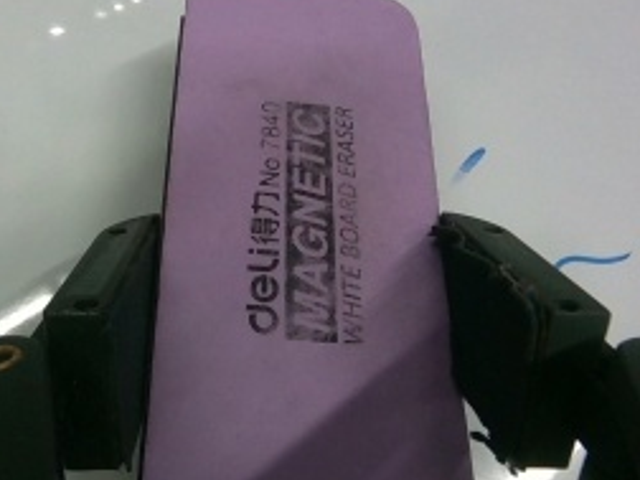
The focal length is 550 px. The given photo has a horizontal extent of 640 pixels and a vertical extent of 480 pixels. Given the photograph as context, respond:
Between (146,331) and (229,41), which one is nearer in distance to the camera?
(146,331)

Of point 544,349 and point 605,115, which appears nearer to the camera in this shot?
point 544,349

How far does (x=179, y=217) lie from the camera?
3.38 inches

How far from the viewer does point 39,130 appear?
12.4 centimetres

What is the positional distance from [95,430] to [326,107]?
0.065 metres

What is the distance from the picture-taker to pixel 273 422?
77 mm

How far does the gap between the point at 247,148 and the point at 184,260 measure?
0.023m

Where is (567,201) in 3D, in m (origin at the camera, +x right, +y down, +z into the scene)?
(0.063, -0.010, 0.151)

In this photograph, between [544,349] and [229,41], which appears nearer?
[544,349]

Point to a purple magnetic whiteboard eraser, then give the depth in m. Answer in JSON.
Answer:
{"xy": [298, 97], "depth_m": 0.100}

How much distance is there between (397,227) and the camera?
0.094 meters

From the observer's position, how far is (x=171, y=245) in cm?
8.4

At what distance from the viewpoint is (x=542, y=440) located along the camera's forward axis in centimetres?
7.5

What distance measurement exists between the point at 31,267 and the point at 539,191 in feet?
0.410

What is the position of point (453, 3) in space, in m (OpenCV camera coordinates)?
(0.039, -0.070, 0.170)

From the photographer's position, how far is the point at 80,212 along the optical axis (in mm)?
119

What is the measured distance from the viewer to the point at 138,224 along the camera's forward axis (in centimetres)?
8.8
